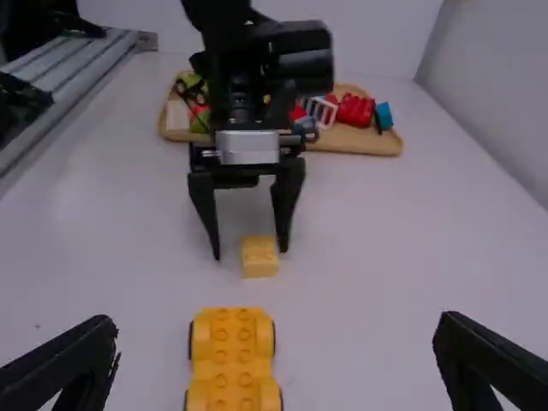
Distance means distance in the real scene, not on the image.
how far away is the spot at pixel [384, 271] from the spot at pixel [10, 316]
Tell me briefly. Straight line: 320 mm.
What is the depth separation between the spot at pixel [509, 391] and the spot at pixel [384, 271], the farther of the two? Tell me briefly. Approximately 269 mm.
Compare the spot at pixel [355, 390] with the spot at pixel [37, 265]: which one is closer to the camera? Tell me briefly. The spot at pixel [355, 390], I think.
